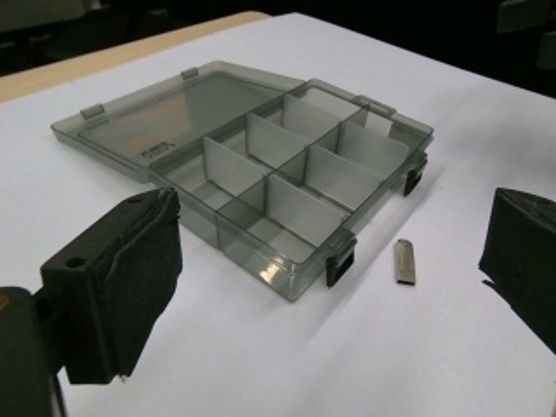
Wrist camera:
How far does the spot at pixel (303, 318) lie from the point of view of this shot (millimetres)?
Roughly 227 millimetres.

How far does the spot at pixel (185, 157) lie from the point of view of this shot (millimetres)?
Roughly 288 millimetres.

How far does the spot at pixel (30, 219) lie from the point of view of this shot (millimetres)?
Roughly 275 millimetres.

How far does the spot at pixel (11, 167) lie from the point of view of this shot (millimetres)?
Roughly 313 millimetres.

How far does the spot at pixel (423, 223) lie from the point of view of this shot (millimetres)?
Roughly 291 millimetres.

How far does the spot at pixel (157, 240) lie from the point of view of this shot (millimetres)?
Roughly 88 millimetres.

